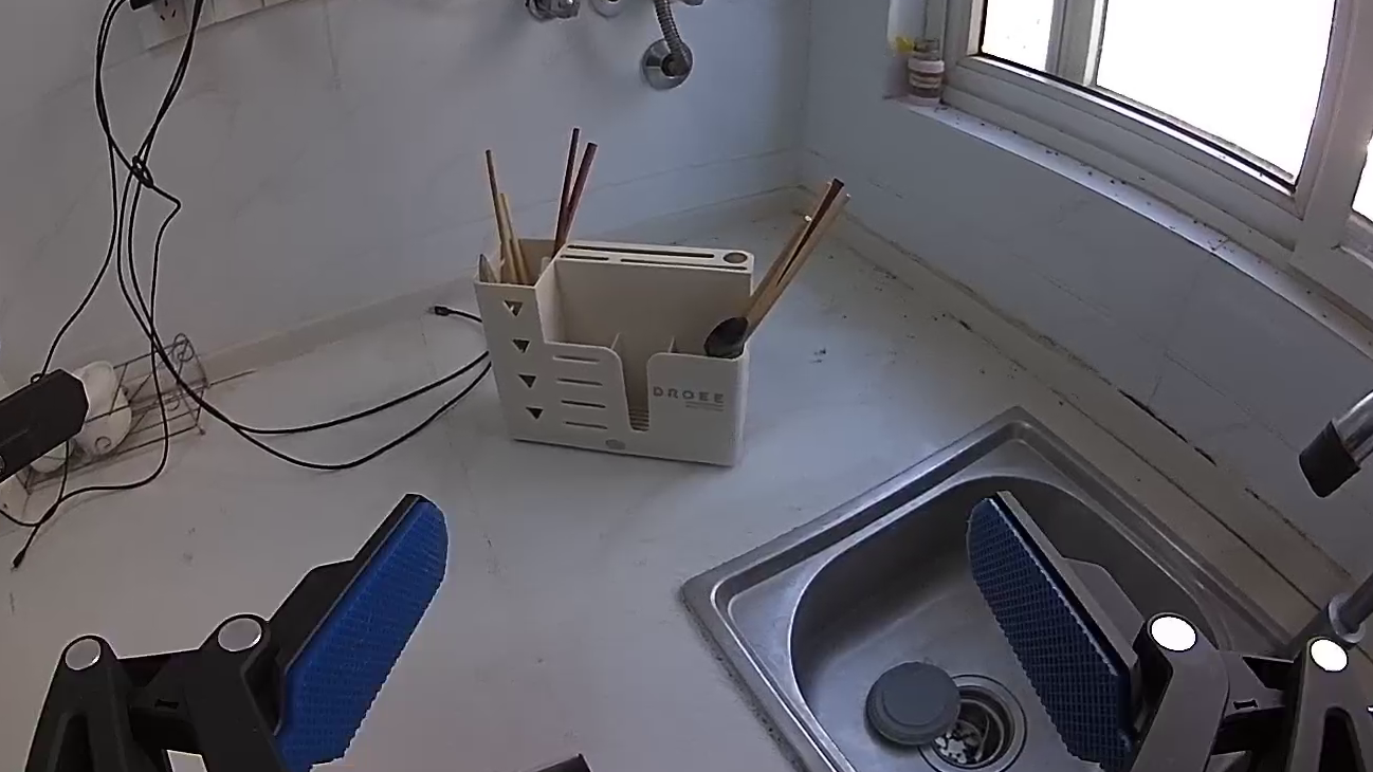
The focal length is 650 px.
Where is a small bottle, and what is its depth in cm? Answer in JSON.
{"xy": [923, 59], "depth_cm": 69.8}
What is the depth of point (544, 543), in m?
0.481
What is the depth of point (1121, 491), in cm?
49.7
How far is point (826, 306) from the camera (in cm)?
75.8
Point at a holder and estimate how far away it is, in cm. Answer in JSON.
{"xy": [601, 361], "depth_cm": 50.1}
